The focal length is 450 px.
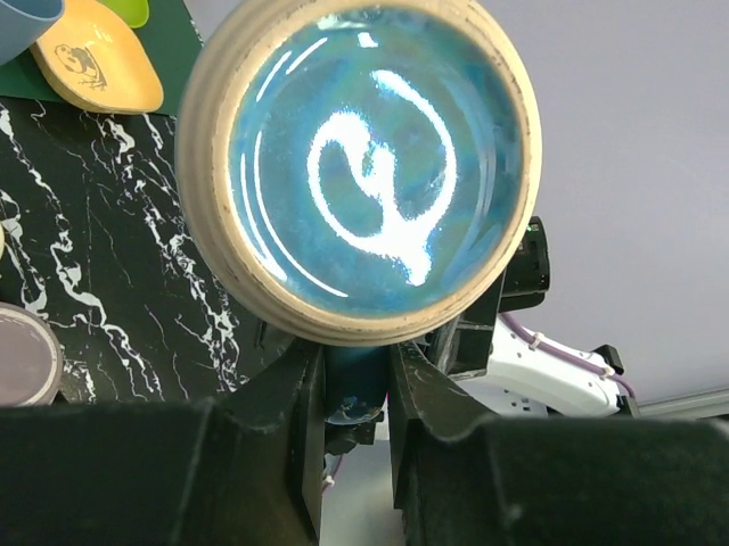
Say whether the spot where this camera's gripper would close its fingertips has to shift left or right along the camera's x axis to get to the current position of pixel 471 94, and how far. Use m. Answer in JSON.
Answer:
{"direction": "right", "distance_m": 0.025}

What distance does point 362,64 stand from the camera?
92 mm

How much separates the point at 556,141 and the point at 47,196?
63.6cm

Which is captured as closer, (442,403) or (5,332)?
(442,403)

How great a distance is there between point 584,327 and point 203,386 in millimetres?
574

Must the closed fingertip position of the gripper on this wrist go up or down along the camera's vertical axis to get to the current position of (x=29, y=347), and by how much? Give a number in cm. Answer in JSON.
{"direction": "down", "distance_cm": 2.7}

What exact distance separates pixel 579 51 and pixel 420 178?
25.41 inches

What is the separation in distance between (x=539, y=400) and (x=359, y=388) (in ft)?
1.262

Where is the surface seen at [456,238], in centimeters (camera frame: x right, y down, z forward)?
(2.1, -0.9, 10.5)

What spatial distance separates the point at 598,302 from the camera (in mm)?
689

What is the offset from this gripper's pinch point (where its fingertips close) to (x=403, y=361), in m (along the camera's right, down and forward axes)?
(0.011, 0.001, -0.043)

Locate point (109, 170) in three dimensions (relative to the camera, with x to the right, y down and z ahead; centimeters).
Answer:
(-29.0, -12.1, 49.7)

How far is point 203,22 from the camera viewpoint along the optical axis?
77.6 centimetres

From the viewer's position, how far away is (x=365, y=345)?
106 mm

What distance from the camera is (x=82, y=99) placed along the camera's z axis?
18.05 inches

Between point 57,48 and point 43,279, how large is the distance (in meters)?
0.277

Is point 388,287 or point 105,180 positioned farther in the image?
point 105,180

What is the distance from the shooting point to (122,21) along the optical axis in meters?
0.543

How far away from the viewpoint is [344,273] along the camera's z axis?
100 mm

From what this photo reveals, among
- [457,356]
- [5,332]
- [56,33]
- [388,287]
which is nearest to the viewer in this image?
[388,287]

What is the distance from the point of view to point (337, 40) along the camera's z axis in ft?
0.295

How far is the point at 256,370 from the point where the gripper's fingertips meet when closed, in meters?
0.468

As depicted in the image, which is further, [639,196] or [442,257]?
[639,196]

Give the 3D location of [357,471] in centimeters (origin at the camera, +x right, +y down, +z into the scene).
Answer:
(-1.4, 30.0, 68.1)

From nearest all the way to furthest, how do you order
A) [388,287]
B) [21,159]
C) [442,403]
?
[442,403], [388,287], [21,159]

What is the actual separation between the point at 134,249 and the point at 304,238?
1.513 ft

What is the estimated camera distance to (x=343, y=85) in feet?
0.302
